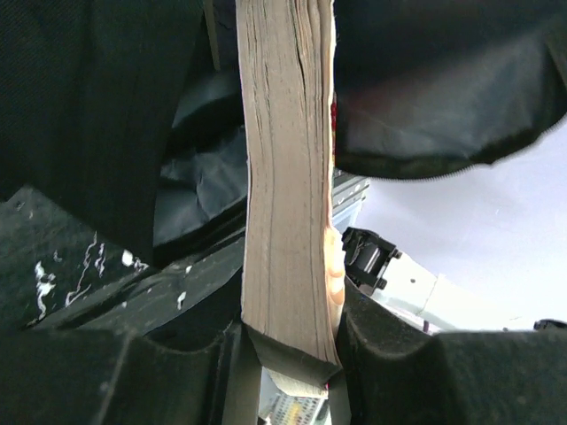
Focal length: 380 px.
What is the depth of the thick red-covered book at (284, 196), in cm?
9.3
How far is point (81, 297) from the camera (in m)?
0.28
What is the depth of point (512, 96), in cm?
19.6
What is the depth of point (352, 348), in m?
0.07
